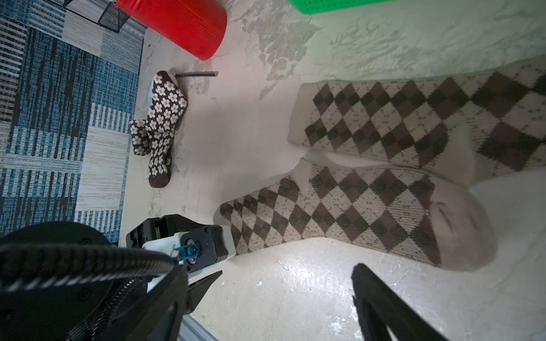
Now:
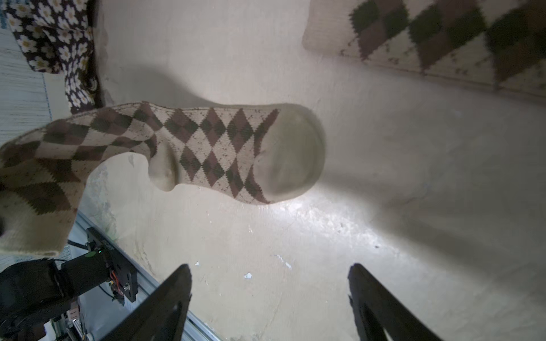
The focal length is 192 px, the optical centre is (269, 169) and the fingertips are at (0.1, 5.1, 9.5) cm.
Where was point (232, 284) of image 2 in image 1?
[248, 295]
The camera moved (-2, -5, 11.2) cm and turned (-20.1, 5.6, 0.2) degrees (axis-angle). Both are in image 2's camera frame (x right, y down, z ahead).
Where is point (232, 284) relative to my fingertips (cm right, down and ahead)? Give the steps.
In image 1: (248, 295)
Lens distortion: small
Without the rotation = (248, 295) rotated by (20.1, -5.6, -0.2) degrees = (233, 215)
Shift in y = 215 − 284 = -69 px
Pixels from centre = 215 − 169 = 46 px
Depth = (focal length × move down − pixels from centre × move ahead) ÷ shift = (192 × (-5) − 46 × 11.2) ÷ (-69) = (-960 − 515.2) ÷ (-69) = -1475.2 ÷ (-69) = 21.4 cm
Right of the camera ≈ -4.1 cm
Down from the camera ≈ 12.0 cm
From the fingertips = (right, down, depth) − fingertips = (-4.1, 12.0, 21.4) − (0.1, 5.1, 9.5) = (-4.2, 6.9, 11.9) cm
Between the fingers? no
